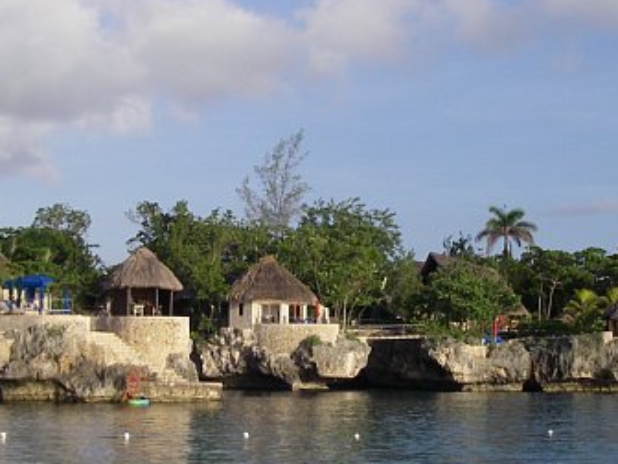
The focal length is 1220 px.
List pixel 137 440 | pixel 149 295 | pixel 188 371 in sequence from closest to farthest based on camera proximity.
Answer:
pixel 137 440 < pixel 188 371 < pixel 149 295

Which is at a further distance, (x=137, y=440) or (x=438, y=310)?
(x=438, y=310)

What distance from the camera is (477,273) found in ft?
249

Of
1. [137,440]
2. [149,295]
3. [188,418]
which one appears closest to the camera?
[137,440]

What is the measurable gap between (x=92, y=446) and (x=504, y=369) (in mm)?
37802

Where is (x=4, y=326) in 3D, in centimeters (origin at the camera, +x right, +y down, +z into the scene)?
(-1293, 403, 5138)

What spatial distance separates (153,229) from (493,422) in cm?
3295

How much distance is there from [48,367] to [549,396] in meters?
27.4

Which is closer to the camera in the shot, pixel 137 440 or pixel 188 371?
pixel 137 440

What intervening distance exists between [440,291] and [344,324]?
21.4 feet

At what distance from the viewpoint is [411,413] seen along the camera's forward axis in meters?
51.0

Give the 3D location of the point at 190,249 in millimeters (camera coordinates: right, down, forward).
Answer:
(-6857, 1019, 70173)

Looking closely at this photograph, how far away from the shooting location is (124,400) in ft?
172

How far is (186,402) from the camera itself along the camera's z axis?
53.2 meters

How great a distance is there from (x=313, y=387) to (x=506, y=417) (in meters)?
21.0

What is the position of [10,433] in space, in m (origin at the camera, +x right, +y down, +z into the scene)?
(-9.46, 6.38, 38.18)

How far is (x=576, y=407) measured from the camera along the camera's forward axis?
55220 millimetres

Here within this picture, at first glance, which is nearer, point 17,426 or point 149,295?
point 17,426

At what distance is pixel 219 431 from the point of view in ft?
133

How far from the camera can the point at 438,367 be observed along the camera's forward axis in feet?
227

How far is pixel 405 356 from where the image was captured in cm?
7070

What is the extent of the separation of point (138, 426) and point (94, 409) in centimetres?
756

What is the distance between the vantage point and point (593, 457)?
3449 centimetres
